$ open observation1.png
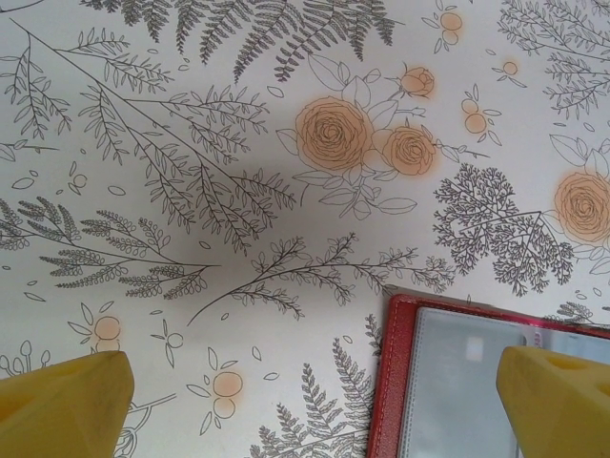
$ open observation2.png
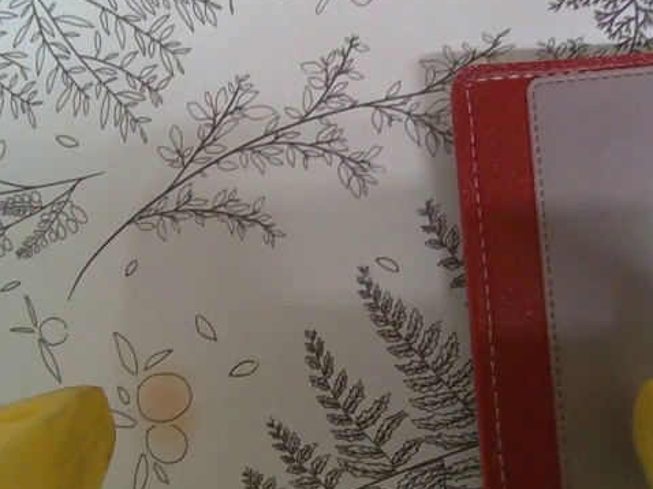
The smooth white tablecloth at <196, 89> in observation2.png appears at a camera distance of 12.2 centimetres.
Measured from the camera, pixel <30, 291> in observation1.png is 15.9 centimetres away.
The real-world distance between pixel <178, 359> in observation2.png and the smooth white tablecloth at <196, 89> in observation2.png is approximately 6.1 centimetres.
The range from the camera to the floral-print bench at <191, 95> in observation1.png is 18.1 centimetres.
